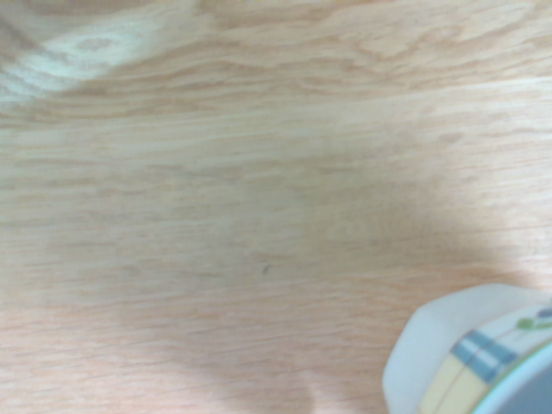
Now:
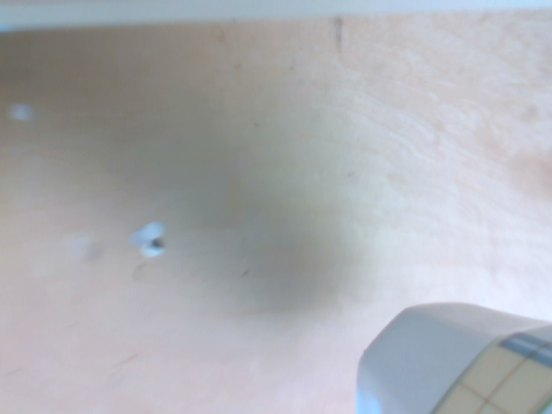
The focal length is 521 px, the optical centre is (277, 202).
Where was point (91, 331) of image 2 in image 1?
out of view
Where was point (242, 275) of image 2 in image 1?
out of view
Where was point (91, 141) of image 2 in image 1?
out of view
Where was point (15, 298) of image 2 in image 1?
out of view
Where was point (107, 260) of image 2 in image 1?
out of view
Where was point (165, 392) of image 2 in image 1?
out of view
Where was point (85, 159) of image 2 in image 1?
out of view
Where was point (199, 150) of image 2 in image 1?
out of view
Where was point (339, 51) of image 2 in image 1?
out of view
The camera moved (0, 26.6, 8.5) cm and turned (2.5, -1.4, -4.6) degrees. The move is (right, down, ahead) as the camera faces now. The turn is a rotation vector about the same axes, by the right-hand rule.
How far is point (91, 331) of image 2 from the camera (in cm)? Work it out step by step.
Match in image 1: out of view, so can't triangulate
Depth ≈ 25.0 cm
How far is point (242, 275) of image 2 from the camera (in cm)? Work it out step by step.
Match in image 1: out of view, so can't triangulate
Depth ≈ 25.6 cm
